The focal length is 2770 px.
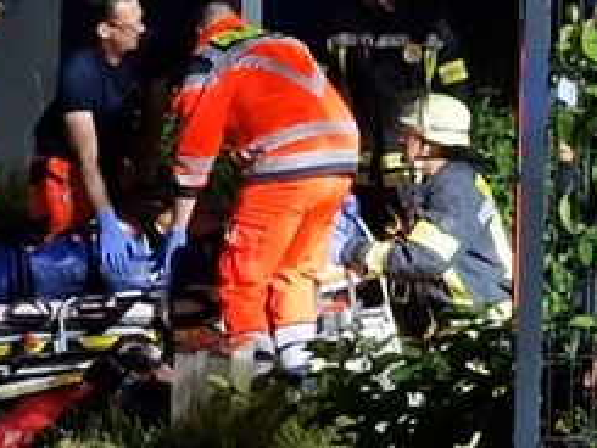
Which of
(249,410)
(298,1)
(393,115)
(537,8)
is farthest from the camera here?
(298,1)

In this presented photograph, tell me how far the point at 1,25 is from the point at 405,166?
6.34 m

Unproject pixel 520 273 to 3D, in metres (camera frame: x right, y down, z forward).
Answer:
(0.61, 0.14, 7.65)

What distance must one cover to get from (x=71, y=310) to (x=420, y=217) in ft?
4.88

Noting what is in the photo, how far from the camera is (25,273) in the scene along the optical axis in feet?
37.5

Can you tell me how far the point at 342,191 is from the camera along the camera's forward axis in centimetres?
1105

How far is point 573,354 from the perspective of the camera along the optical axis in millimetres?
7744

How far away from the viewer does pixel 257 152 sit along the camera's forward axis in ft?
35.7

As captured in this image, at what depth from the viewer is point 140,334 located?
36.9 feet

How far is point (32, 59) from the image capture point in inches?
713

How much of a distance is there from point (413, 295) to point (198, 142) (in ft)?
3.88

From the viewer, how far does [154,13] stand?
17323mm

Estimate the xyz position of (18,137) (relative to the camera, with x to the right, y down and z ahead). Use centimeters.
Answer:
(-180, -56, 1777)

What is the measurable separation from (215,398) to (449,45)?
3.27 meters

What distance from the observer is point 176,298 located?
11259mm

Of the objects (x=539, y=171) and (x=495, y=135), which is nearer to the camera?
(x=539, y=171)

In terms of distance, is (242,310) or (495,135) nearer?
(242,310)

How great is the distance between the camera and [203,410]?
10.2 m

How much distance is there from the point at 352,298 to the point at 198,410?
1362mm

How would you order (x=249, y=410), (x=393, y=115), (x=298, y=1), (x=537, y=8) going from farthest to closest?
(x=298, y=1) > (x=393, y=115) > (x=249, y=410) > (x=537, y=8)

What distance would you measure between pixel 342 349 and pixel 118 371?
2.30 metres

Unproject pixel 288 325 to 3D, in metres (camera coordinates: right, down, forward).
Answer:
(-0.04, 0.39, 10.76)
